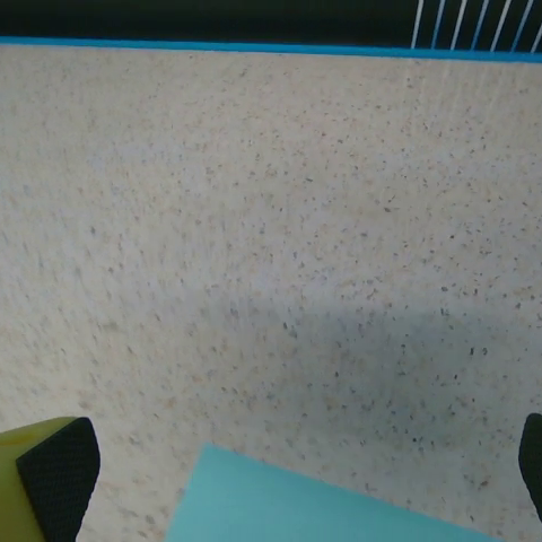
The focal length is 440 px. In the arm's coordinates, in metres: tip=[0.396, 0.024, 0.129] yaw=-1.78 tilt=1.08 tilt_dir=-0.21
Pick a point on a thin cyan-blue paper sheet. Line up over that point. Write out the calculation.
Thin cyan-blue paper sheet: at (239, 499)
Where the gripper would land: (312, 517)
Gap right in the image ≈ -0.032 m
Gap up in the image ≈ 0.007 m
Image right, in the arm's axes = (cos(yaw), sin(yaw)) = (cos(-1.78), sin(-1.78)) = (-0.208, -0.978)
Image up, in the arm's axes = (-sin(yaw), cos(yaw)) = (0.978, -0.208)
Move = gap right * image right + gap up * image up = -0.032 * (-0.208, -0.978) + 0.007 * (0.978, -0.208) = (0.014, 0.030) m
Goal = tip + move = (0.396, 0.024) + (0.014, 0.030) = (0.410, 0.054) m
Length of the move = sqrt(0.014^2 + 0.030^2) = 0.033 m
Already lined up (within 0.02 m)? 0.033 >= 0.02, so no
